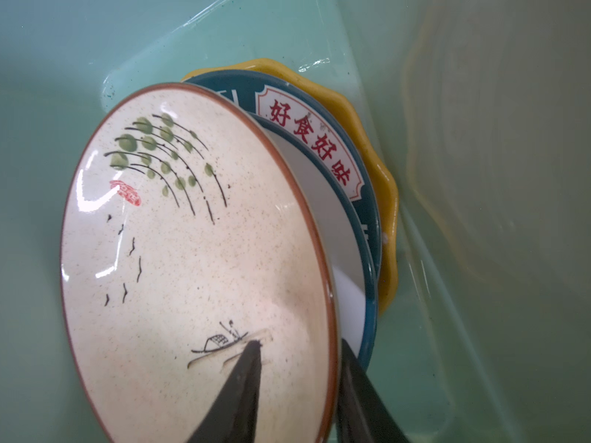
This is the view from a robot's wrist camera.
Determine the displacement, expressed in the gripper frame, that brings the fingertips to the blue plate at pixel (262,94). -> Left by 0.6 inches, up by 3.2 inches, forward by 3.3 inches.
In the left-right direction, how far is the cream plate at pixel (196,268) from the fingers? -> Left by 2.1 inches.
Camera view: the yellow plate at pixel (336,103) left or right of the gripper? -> Right.
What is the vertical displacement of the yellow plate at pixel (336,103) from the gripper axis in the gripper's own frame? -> Up by 3.0 inches.
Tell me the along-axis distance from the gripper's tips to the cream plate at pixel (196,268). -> 1.9 inches.
